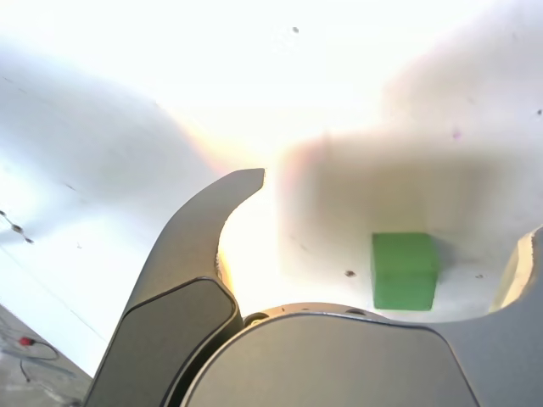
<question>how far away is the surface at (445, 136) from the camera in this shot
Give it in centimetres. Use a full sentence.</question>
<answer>Seen from the camera, the surface at (445, 136) lies at a depth of 19.8 centimeters.</answer>
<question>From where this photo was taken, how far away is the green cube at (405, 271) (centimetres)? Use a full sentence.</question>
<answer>The camera is separated from the green cube at (405, 271) by 21.4 centimeters.</answer>
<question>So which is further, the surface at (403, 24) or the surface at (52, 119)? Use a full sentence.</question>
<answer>Between the surface at (403, 24) and the surface at (52, 119), the more distant from the lens is the surface at (52, 119).</answer>
